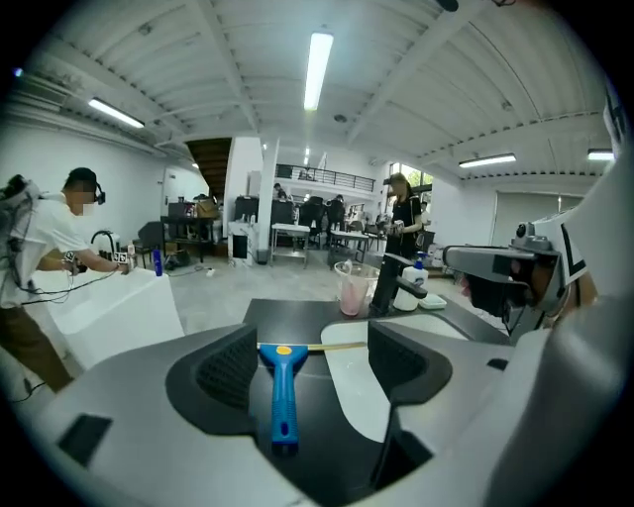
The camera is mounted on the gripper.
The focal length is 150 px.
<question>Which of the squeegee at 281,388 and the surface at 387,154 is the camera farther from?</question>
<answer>That's the surface at 387,154.</answer>
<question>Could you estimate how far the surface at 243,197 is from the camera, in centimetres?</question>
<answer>322.5 centimetres from the camera.</answer>
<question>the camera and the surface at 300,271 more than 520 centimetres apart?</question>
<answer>nope</answer>
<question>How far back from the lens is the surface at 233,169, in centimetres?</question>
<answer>Looks like 312.8 centimetres.</answer>
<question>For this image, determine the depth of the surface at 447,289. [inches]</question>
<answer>I'd estimate 118.5 inches.</answer>
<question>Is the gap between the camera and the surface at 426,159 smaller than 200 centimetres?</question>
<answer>nope</answer>
